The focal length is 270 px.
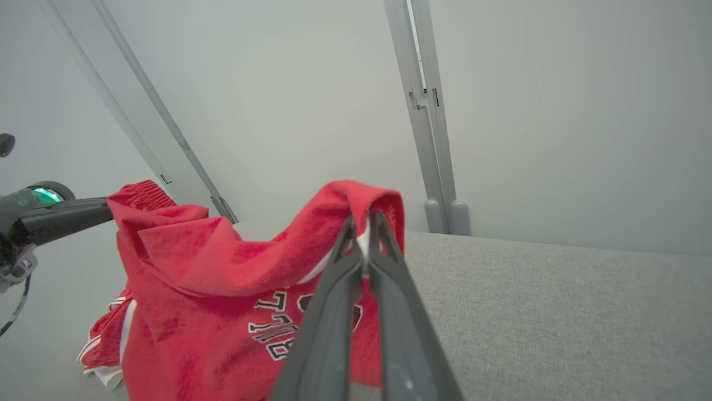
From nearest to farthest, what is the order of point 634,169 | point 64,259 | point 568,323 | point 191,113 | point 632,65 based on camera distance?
1. point 568,323
2. point 632,65
3. point 634,169
4. point 64,259
5. point 191,113

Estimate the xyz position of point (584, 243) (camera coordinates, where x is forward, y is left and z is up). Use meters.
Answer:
(0.555, -0.472, -0.089)

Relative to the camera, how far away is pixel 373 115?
64.4cm

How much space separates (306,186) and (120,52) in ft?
2.716

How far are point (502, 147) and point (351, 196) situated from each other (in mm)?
527

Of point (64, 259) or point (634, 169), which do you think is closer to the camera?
point (634, 169)

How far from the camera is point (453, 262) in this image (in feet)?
1.114

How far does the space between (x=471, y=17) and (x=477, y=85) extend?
0.365 feet

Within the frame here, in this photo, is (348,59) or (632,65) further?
(348,59)

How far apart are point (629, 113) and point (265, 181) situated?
0.979 m

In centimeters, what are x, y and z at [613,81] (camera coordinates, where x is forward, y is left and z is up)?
(40.0, -39.1, 18.1)

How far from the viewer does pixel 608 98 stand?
1.359 ft

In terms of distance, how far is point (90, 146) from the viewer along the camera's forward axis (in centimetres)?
74.4

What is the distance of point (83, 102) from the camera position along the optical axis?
0.724m

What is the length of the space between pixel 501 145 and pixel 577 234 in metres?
0.246

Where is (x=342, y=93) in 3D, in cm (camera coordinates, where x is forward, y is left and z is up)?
(64.9, 3.2, 25.5)

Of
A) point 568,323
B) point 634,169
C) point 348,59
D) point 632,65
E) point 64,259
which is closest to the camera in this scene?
point 568,323

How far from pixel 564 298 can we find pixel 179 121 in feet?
4.252

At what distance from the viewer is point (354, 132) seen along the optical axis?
0.696 metres

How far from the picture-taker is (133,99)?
2.959ft

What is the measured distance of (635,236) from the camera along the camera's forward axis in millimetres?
499

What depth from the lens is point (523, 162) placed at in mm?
533

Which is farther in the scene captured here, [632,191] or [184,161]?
[184,161]
